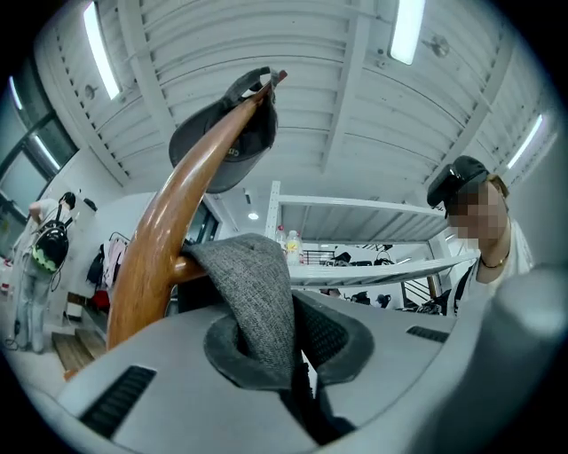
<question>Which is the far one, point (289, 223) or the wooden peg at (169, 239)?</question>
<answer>Point (289, 223).</answer>
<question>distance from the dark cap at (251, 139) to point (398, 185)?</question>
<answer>2615 millimetres.</answer>
